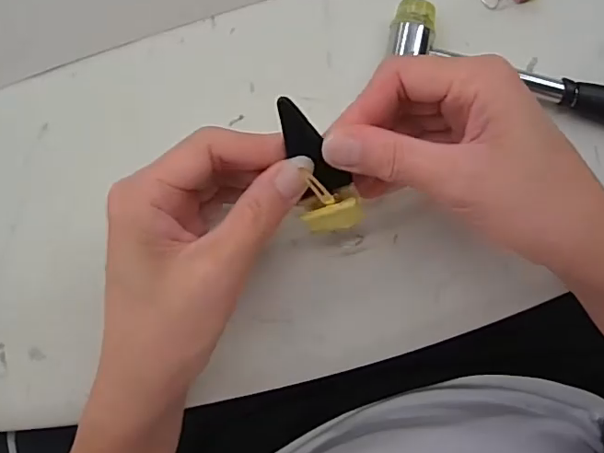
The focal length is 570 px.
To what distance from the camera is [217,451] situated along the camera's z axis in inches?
17.99

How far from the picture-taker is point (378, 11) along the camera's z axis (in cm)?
30.3

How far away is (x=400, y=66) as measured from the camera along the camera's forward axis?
226 mm

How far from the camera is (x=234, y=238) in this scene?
0.23 m

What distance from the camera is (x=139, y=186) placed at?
0.23 meters

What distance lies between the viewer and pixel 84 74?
310 mm

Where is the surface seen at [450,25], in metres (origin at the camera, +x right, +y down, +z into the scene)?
(0.086, -0.111, 0.300)

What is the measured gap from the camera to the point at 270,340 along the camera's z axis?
0.29m

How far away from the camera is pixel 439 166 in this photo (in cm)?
21.8

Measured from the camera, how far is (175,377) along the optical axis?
0.771ft
